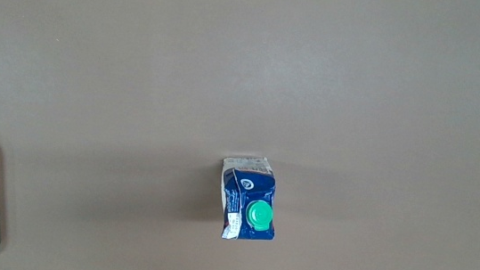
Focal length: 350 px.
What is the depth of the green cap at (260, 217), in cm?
40.8
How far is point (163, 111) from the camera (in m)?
0.591
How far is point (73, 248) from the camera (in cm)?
62.7
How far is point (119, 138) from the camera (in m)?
0.596
